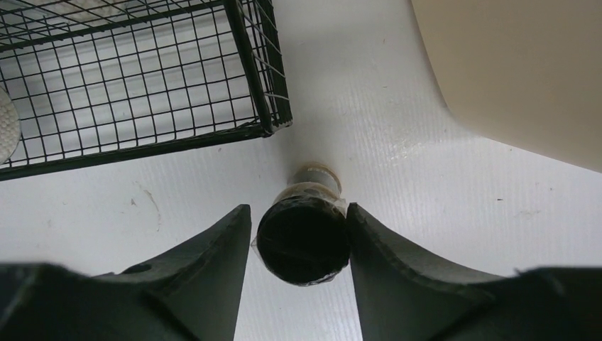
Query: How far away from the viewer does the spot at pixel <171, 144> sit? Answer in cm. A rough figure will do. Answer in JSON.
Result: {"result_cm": 12}
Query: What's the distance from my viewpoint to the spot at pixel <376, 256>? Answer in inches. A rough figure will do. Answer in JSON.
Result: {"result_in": 3}
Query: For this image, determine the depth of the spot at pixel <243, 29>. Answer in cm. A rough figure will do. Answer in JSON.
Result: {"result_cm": 9}
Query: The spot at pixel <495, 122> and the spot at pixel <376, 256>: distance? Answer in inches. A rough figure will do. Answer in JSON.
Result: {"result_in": 5}
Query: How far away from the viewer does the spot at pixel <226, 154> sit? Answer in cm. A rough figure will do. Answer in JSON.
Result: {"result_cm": 23}
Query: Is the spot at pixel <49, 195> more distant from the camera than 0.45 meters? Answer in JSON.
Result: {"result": false}
